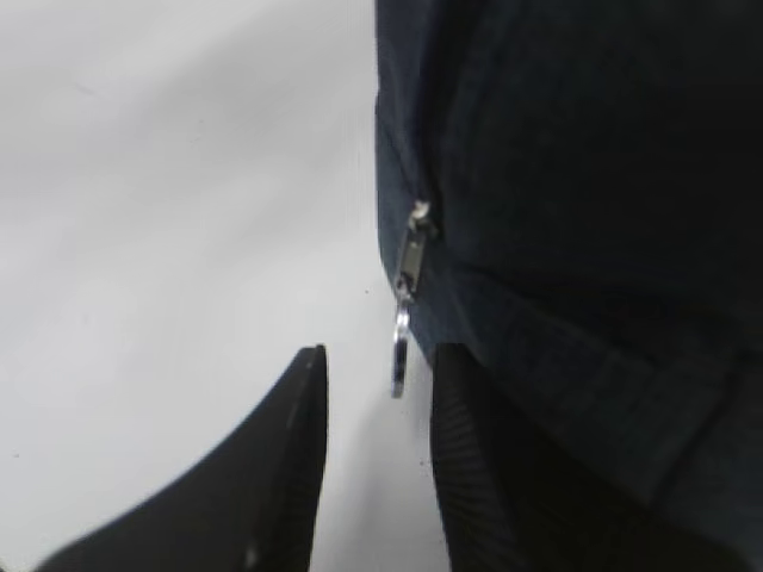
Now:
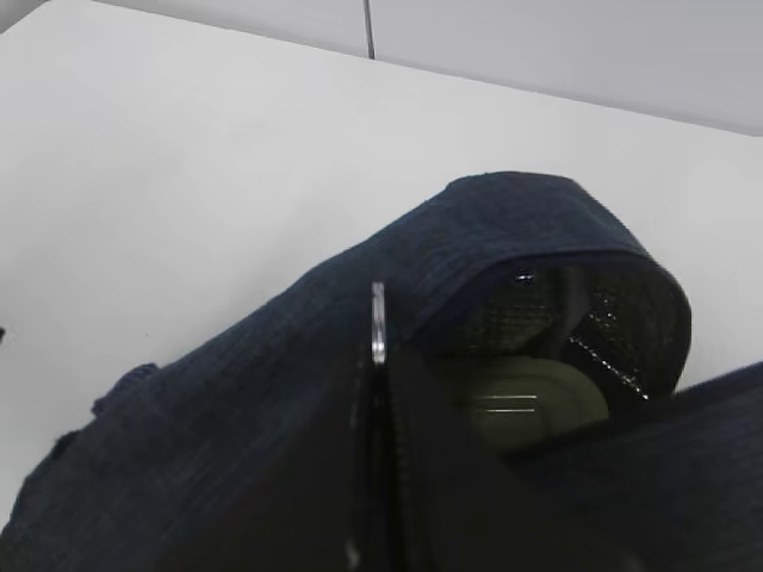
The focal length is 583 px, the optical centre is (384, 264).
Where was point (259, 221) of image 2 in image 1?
out of view
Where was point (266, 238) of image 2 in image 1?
out of view
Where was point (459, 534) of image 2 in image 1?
on the gripper
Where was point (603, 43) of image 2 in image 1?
out of view
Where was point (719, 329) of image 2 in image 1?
out of view
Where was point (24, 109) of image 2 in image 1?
out of view
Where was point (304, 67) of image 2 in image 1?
out of view
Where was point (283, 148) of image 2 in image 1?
out of view
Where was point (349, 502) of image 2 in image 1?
on the gripper
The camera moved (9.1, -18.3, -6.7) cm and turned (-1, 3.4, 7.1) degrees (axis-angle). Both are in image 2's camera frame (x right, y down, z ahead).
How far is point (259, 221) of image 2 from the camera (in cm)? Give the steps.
Same point in image 1: out of view, so can't triangulate
Depth by eye ≈ 45.9 cm
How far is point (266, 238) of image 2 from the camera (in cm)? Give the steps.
Same point in image 1: out of view, so can't triangulate
Depth by eye ≈ 44.7 cm
